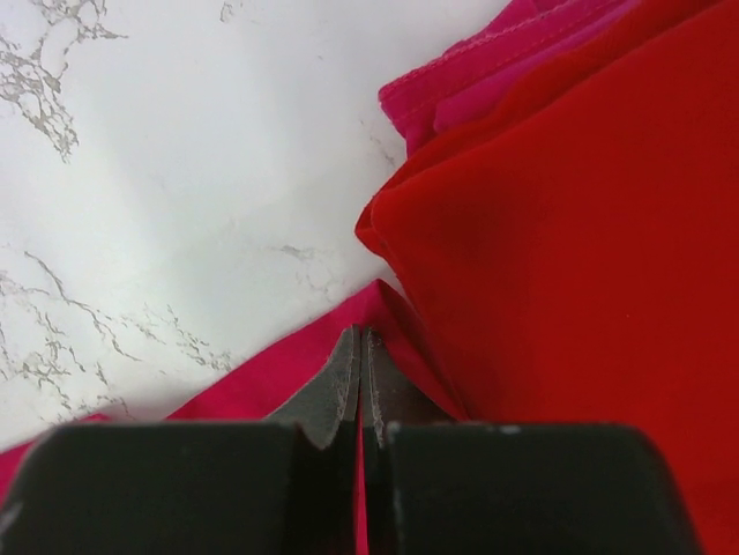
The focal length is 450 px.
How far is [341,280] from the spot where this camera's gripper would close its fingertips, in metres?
0.030

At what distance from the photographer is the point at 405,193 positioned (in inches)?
3.78

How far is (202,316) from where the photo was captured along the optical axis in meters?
0.183

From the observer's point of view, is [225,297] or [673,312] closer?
[673,312]

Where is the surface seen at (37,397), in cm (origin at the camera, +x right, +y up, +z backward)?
(-15.1, -5.4, -20.4)

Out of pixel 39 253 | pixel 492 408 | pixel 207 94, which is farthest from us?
pixel 39 253

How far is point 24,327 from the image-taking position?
7.92 inches

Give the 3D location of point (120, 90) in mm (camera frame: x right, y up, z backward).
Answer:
(-98, 75, -178)

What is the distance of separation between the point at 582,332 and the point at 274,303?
0.378 ft

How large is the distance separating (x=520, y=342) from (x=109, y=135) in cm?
17.7

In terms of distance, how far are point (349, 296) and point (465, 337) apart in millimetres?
75

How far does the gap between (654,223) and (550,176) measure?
0.022m

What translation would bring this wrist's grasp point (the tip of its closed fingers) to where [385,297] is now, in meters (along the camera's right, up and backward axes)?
(0.008, 0.014, -0.011)

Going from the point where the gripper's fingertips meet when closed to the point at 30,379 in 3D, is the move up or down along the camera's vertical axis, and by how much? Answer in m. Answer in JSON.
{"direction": "down", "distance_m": 0.026}

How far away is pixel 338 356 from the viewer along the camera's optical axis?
117 mm

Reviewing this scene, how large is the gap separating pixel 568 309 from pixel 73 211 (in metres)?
0.195

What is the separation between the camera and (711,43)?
0.082 m

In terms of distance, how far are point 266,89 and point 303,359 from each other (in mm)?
102

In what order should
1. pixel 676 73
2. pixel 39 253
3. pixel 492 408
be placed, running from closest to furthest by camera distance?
1. pixel 676 73
2. pixel 492 408
3. pixel 39 253

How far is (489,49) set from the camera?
11.8 cm

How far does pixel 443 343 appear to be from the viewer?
102mm

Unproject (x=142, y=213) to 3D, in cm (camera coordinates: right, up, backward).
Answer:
(-9.2, 2.6, -18.3)

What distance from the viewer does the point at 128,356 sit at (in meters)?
0.192

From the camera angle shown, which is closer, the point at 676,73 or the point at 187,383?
the point at 676,73

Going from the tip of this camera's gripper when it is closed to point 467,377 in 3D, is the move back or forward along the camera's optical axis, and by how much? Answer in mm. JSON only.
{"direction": "back", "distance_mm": 45}

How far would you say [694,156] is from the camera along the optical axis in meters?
0.084

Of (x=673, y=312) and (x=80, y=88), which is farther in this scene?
(x=80, y=88)
